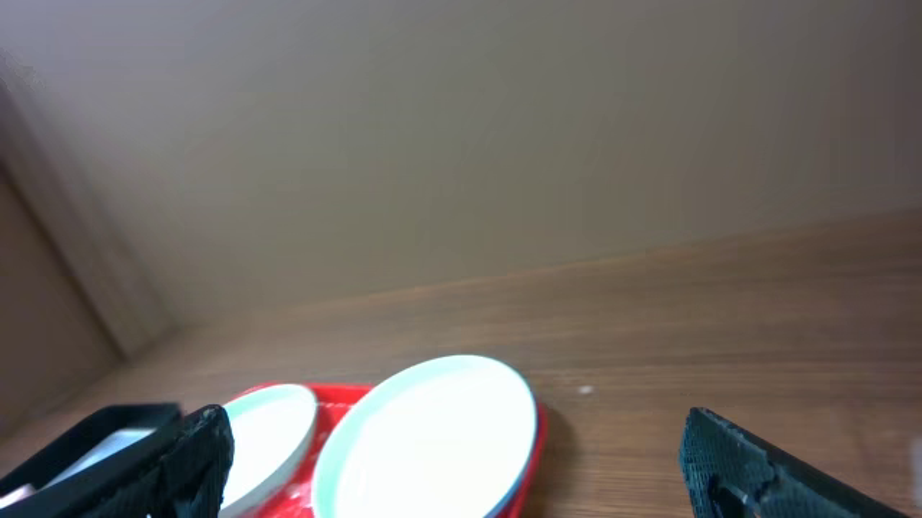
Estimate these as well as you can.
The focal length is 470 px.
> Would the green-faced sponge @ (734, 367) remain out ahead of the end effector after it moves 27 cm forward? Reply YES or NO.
not found
> is there a plate here
Reply YES or NO.
YES
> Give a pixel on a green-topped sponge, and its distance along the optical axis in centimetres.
can't see any green-topped sponge
> Locate any tray with one point.
(532, 459)
